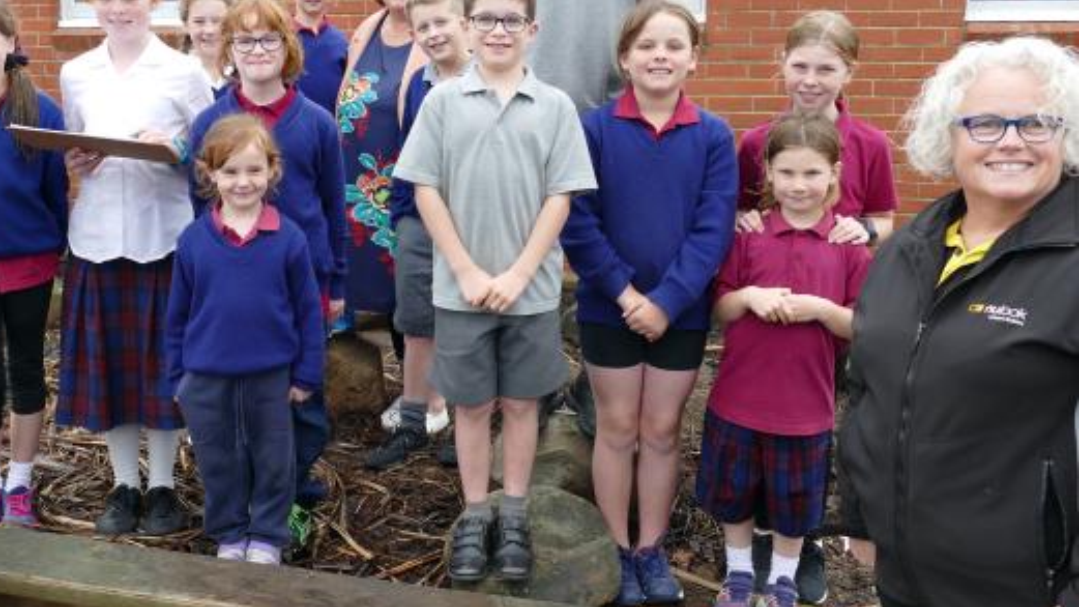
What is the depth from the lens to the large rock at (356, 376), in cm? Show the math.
Edge pixels: (353, 333), (353, 417)
Real span across the line of sight ≈ 34.8 cm
Span in pixels = 417 − 333 = 84 px
Focal length ≈ 1110 px
Distance from the camera = focal length × real span / span in pixels = 1110 × 34.8 / 84 = 459.9 cm
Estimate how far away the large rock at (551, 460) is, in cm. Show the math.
Edge pixels: (493, 455), (591, 455)
Real span across the line of sight ≈ 33.7 cm
Span in pixels = 591 − 493 = 98 px
Distance from the camera = focal length × real span / span in pixels = 1110 × 33.7 / 98 = 381.7 cm
